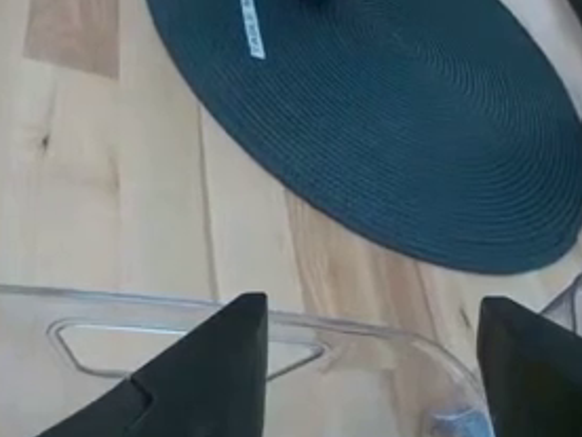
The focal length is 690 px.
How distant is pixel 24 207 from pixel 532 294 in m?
0.292

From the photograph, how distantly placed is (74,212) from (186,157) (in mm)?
68

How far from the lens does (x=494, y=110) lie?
1.667ft

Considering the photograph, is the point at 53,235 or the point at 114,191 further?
the point at 114,191

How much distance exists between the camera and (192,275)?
0.308 m

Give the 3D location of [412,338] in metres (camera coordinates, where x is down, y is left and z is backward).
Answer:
(0.060, -0.061, -0.342)

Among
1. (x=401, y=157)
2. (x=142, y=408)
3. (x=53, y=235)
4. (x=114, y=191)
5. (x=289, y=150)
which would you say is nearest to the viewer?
(x=142, y=408)

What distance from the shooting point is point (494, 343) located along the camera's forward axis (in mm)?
98

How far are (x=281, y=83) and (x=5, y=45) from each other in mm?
153

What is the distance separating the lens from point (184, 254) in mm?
311

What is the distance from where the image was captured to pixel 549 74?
23.23 inches

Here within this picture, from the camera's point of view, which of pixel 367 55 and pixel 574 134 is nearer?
pixel 367 55

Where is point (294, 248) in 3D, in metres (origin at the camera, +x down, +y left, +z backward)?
(0.015, -0.002, -0.344)

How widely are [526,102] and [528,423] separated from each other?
49.3 cm

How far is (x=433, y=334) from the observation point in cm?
35.6

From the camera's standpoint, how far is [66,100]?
0.326 m

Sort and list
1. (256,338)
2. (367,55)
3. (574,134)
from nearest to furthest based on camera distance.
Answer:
(256,338), (367,55), (574,134)

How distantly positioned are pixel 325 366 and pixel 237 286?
0.178 feet

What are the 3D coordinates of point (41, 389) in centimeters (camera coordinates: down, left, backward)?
(6.1, 9.0, -25.1)

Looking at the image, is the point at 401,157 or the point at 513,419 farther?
the point at 401,157

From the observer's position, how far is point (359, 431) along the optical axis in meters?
0.304

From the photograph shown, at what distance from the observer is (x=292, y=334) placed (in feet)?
1.027
